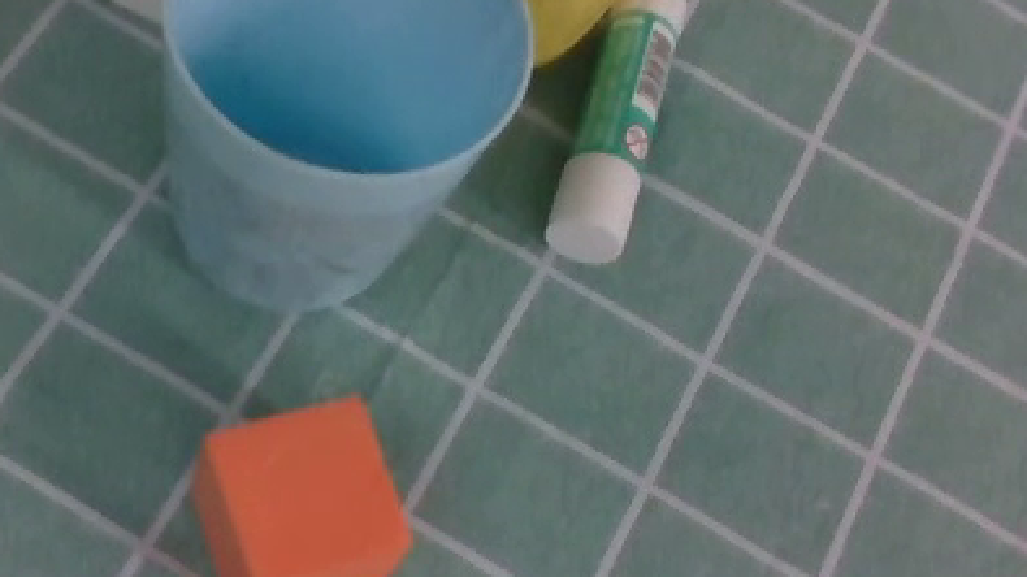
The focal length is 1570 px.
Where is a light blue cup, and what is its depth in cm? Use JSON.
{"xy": [347, 19], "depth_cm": 37.4}
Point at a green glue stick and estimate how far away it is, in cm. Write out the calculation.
Location: (596, 201)
Endpoints: (586, 110), (654, 128)
Apparent span = √((654 - 586)² + (128 - 110)²) = 70 px
Actual span ≈ 1.9 cm
Distance from the camera = focal length · actual span / apparent span = 1570 · 1.9 / 70 = 42.6 cm
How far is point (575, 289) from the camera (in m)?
0.414
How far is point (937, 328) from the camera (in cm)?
43.2
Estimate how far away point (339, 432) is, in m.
0.344
